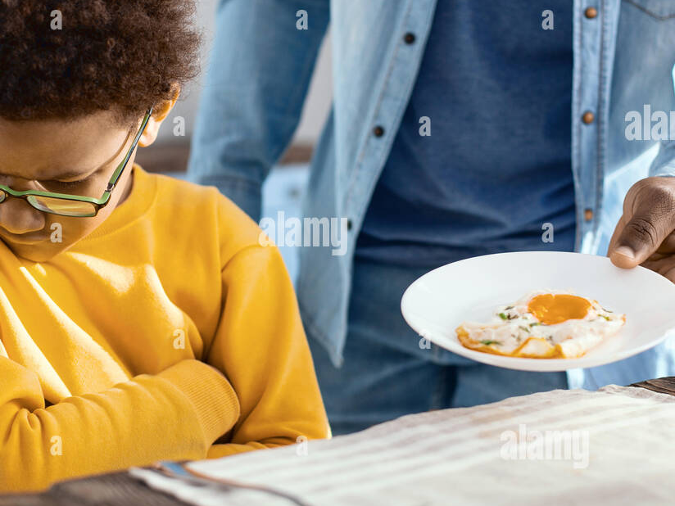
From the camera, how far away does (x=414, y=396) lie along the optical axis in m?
1.43

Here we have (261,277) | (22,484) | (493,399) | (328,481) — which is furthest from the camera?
(493,399)

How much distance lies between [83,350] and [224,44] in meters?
0.74

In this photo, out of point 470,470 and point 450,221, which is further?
point 450,221

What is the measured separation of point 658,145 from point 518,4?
0.93ft

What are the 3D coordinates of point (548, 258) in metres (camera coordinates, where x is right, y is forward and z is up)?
(0.22, 1.01, -0.01)

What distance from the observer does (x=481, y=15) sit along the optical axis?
1366 mm

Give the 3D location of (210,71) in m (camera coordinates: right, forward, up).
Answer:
(-0.20, 1.55, 0.29)

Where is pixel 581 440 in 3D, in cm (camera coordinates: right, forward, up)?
(18, 71, -14)

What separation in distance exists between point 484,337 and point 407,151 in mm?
589

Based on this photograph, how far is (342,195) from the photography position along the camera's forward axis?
4.78 ft

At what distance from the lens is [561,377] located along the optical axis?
4.30ft

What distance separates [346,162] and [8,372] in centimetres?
74

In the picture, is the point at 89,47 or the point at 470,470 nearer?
the point at 470,470

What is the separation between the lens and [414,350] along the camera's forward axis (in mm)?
1412

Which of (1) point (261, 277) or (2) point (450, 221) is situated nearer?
(1) point (261, 277)

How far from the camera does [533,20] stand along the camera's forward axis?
4.42 ft

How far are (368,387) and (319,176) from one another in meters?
0.36

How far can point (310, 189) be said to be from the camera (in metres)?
1.60

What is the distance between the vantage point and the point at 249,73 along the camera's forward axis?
1.50 metres

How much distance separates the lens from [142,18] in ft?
2.89

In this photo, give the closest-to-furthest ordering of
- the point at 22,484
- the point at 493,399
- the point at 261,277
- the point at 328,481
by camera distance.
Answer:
the point at 328,481, the point at 22,484, the point at 261,277, the point at 493,399

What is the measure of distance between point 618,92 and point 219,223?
0.61m
